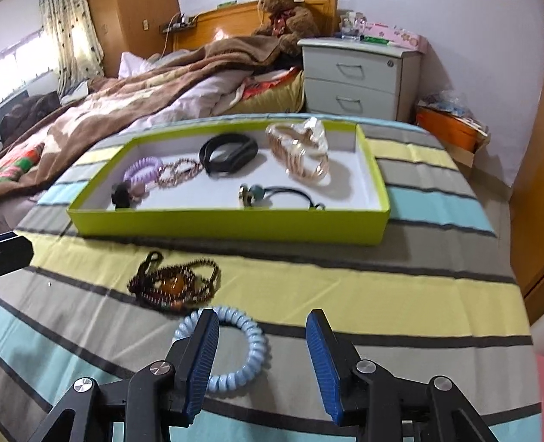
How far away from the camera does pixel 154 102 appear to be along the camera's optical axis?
786 millimetres

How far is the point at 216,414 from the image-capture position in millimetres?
106

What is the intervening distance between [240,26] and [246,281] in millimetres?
1810

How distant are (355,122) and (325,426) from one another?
0.360m

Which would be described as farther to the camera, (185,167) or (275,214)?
(185,167)

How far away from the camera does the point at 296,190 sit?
0.227m

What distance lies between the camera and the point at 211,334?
98 millimetres

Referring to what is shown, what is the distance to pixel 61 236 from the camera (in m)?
0.221

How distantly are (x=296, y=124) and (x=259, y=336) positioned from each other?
0.213 m

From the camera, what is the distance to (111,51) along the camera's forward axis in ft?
5.558

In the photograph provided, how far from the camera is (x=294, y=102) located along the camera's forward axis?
3.271 feet

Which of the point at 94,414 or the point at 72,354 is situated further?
the point at 72,354

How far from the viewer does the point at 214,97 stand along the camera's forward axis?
0.767m

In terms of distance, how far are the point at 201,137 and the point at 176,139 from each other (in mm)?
33

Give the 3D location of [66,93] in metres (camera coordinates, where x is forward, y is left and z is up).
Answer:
(1.756, 1.939, 1.312)

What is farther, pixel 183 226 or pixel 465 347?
pixel 183 226

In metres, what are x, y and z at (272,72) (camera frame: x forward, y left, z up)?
(0.985, -0.008, 0.625)

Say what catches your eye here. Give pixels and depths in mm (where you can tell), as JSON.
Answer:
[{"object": "light blue curly hair tie", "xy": [254, 349]}, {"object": "green box", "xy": [228, 227], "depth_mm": 184}, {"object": "dark bead necklace", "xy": [176, 285]}]
